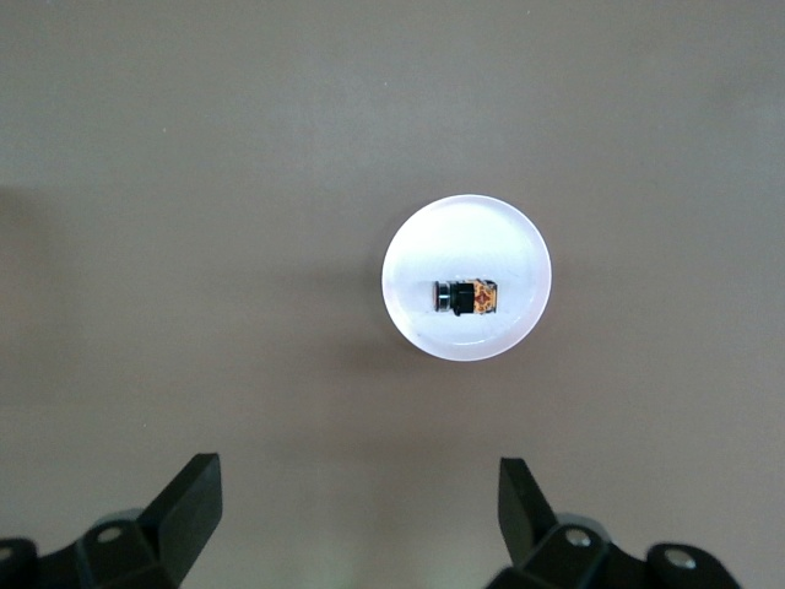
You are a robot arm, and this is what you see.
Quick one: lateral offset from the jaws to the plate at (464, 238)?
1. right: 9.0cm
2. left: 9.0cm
1

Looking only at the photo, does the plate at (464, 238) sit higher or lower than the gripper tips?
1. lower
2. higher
2

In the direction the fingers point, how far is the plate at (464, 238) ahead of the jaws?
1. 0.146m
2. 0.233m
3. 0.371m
3

